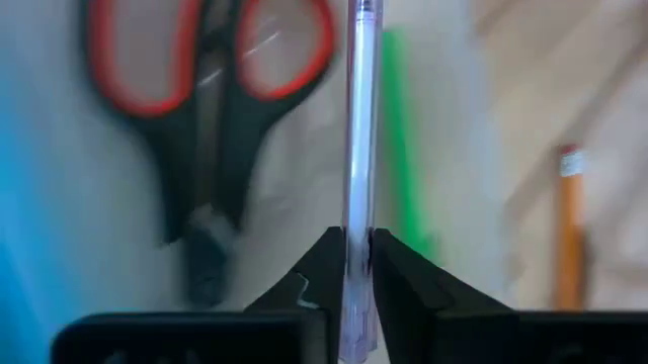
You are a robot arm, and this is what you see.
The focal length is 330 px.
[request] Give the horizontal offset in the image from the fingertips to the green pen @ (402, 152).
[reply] 2.3 cm to the right
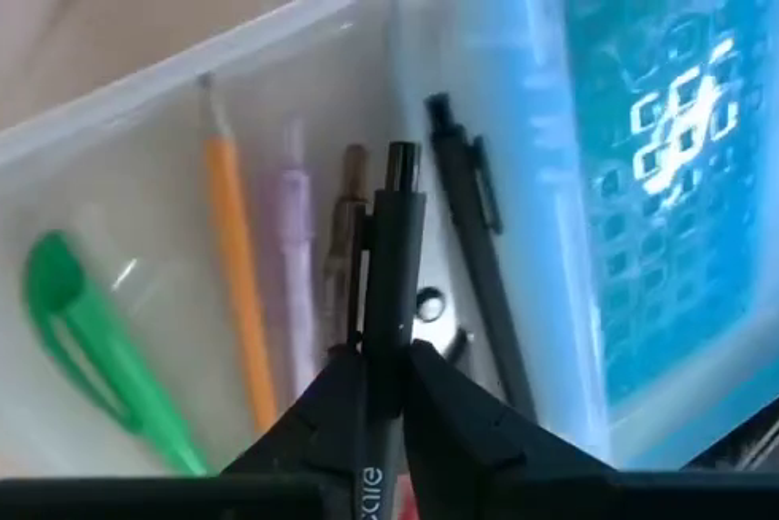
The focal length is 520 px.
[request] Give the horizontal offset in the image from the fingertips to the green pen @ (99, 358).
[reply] 6.8 cm to the left
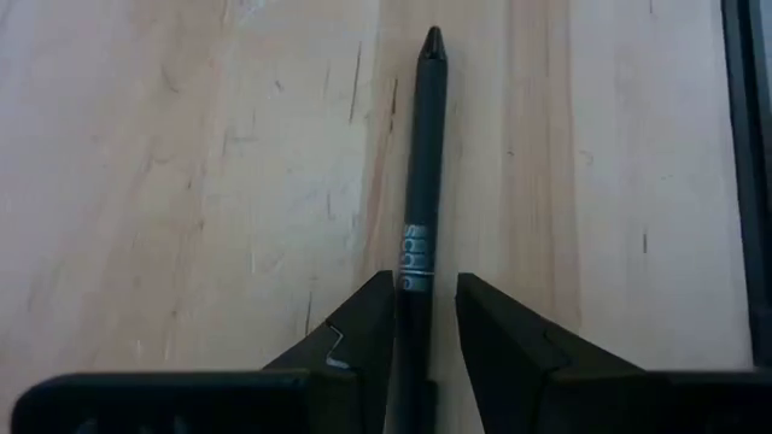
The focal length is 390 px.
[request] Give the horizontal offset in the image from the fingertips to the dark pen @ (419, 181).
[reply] 0.2 cm to the left
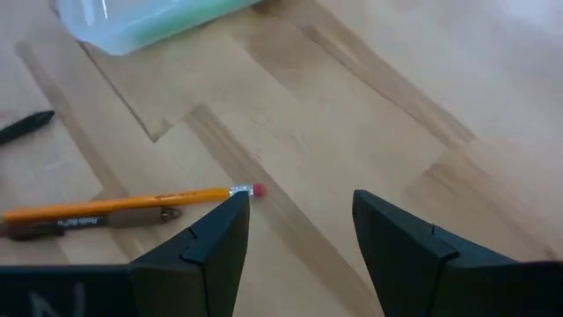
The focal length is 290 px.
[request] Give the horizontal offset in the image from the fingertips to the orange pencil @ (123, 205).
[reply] 10.9 cm to the left
